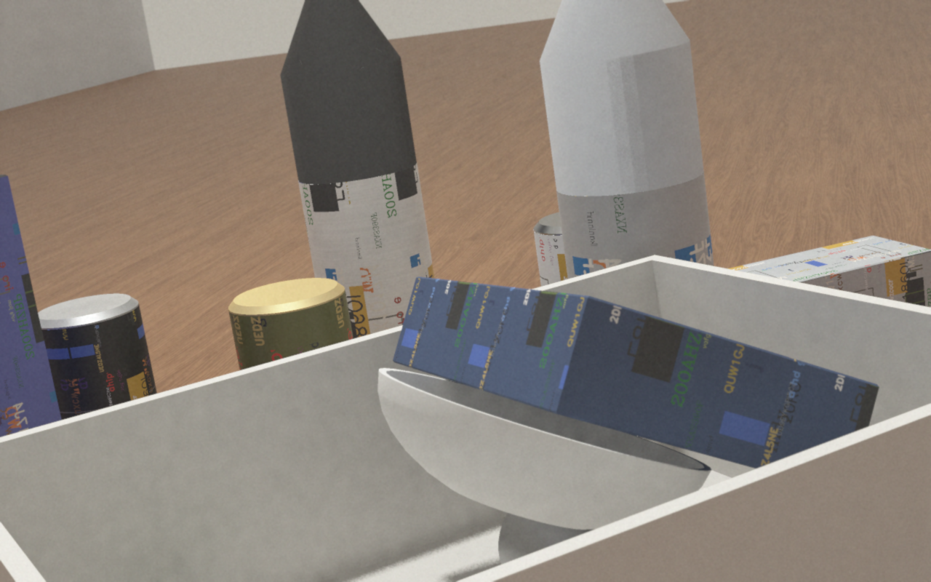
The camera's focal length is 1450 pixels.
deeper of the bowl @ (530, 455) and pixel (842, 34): pixel (842, 34)
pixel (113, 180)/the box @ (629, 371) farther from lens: pixel (113, 180)
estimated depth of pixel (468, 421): 517 millimetres
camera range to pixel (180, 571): 698 millimetres
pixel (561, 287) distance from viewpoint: 783 millimetres
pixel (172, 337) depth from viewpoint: 1310 millimetres
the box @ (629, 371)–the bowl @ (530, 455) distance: 47 millimetres
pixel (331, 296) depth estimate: 894 millimetres
